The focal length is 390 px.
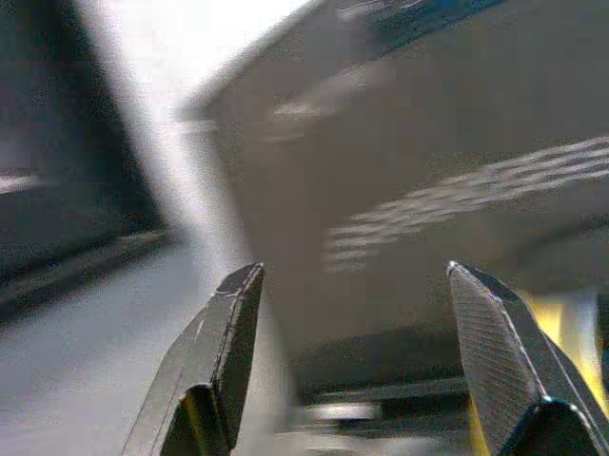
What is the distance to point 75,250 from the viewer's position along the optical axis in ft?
1.431

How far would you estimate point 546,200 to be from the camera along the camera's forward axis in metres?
0.242

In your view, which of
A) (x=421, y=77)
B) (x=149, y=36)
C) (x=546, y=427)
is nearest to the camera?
(x=546, y=427)

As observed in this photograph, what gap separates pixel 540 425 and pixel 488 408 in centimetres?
1.6

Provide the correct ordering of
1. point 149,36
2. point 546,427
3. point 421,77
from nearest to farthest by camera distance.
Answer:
point 546,427
point 421,77
point 149,36

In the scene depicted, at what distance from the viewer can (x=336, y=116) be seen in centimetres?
28.6

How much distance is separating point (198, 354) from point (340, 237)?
0.734 ft

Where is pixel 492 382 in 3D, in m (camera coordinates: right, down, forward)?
(0.039, 0.033, 0.082)

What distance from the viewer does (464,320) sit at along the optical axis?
100mm

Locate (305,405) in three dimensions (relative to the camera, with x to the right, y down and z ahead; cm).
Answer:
(-0.1, 14.5, 31.4)

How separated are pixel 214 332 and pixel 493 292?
6.2 centimetres

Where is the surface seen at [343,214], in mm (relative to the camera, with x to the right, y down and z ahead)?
(26, -10, 289)

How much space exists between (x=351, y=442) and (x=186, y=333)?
0.821ft

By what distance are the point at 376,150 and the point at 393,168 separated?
18mm

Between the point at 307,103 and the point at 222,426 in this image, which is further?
the point at 307,103

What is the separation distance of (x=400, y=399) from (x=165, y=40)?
0.482m

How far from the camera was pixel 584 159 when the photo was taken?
0.757 feet

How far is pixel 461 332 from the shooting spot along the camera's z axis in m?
0.102

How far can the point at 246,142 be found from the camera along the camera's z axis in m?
0.315

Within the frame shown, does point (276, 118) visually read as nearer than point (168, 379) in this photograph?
No

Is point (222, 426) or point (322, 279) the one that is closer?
point (222, 426)

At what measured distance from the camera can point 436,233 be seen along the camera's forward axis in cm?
26.8

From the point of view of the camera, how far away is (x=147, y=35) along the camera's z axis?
0.489 metres
